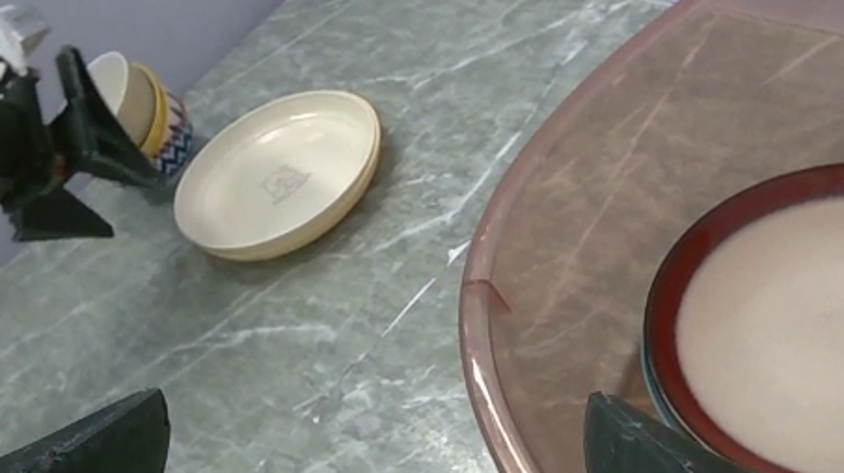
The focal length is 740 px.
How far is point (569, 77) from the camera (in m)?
0.611
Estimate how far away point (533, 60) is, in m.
0.643
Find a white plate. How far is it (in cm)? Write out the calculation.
Position in the image: (285, 172)
Edges: (188, 238), (374, 114)
Apparent size = sqrt((374 - 188)^2 + (238 - 114)^2) = 224 px
True size: about 19.9 cm
Depth = focal length * true size / apparent size = 740 * 19.9 / 224 = 65.7 cm
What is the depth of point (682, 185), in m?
0.450
